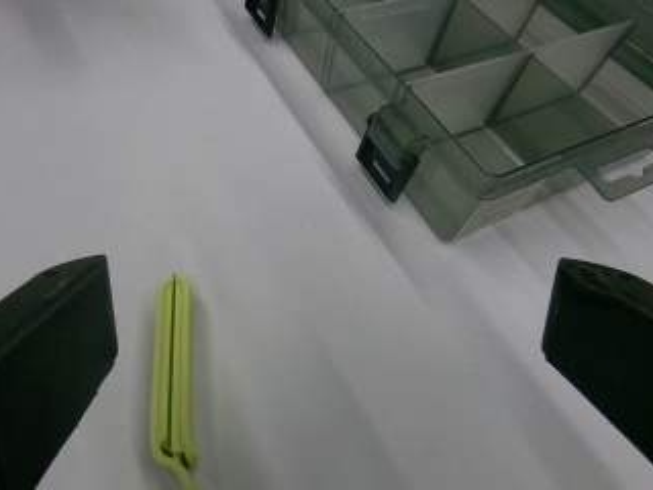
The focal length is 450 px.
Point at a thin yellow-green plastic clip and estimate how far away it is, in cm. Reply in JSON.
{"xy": [172, 448], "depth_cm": 12.0}
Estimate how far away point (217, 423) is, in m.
0.133
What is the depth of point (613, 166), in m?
0.165
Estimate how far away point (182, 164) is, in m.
0.185
